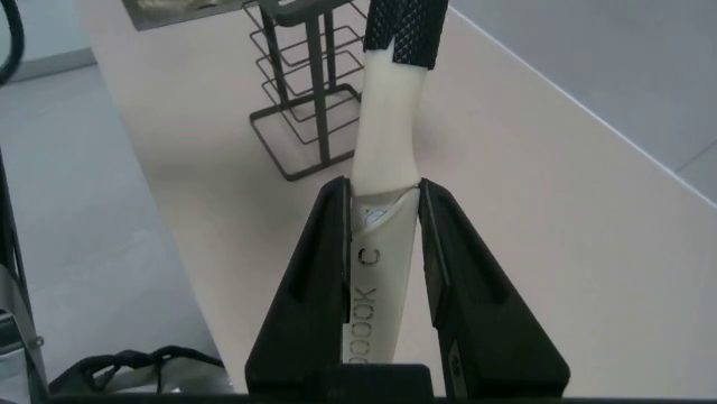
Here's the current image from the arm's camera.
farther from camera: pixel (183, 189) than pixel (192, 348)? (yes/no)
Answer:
No
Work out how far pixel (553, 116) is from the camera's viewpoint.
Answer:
57.7 centimeters
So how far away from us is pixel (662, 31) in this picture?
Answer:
45.6 centimeters
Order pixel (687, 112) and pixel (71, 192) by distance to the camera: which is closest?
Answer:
Pixel (687, 112)
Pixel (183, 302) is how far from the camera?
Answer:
116.4 centimeters
